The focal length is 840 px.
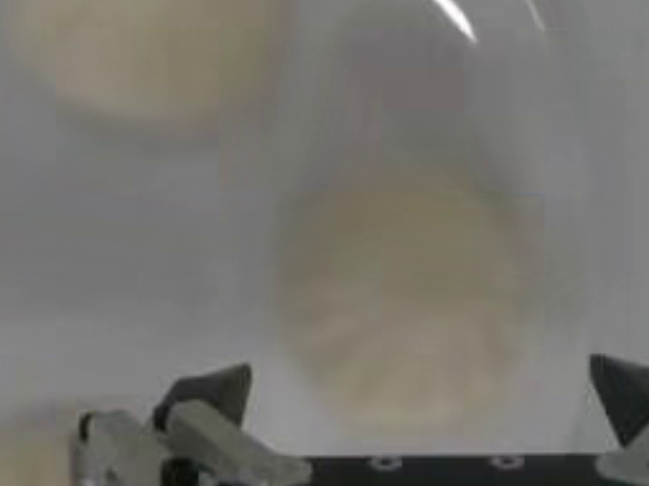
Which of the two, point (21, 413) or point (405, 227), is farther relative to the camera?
point (405, 227)

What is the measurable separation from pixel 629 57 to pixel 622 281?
0.271 feet

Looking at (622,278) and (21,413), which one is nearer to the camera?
(21,413)

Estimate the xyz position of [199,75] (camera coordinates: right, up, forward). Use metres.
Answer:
(-0.036, 0.050, 0.248)

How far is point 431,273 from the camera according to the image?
0.886ft

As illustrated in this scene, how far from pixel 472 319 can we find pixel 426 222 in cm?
3.5

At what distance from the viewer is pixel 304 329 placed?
0.261 m

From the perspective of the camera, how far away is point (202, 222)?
0.825ft

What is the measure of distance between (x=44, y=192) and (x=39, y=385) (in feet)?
0.174

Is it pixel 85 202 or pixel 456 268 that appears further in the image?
pixel 456 268

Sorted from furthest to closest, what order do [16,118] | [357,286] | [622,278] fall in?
[622,278] > [357,286] > [16,118]

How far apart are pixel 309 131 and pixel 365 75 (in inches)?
0.98

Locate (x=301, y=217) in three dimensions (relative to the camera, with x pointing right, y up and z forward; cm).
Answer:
(-0.7, 0.8, 26.0)

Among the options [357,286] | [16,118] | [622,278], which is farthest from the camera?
[622,278]

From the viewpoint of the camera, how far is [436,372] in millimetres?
272

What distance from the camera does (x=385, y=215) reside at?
10.48 inches

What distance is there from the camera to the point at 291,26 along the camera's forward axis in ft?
0.830

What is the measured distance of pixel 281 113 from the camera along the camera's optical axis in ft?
0.839

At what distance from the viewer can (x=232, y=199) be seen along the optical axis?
25.4 cm

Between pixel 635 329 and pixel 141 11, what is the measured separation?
20.3cm

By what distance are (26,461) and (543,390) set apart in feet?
0.524

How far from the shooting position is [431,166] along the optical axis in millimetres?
267

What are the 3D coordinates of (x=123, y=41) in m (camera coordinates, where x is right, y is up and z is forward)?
(-0.057, 0.058, 0.241)
